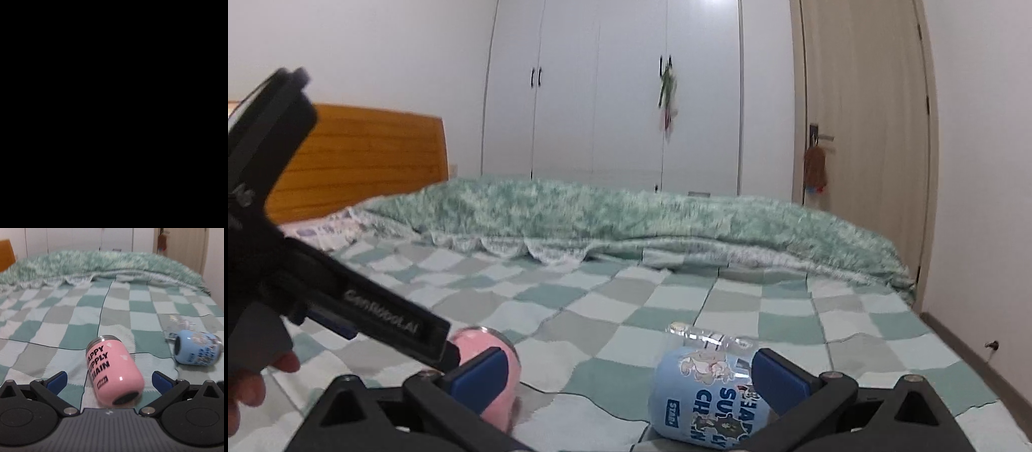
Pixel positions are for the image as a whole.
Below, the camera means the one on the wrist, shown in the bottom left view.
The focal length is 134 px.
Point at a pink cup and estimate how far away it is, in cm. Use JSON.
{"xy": [113, 371], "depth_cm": 18.8}
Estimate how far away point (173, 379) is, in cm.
25.0
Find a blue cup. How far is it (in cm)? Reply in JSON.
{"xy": [198, 348], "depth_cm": 24.1}
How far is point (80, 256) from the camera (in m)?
0.79
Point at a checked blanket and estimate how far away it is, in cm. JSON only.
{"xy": [39, 320], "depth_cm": 40.9}
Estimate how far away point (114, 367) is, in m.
0.19
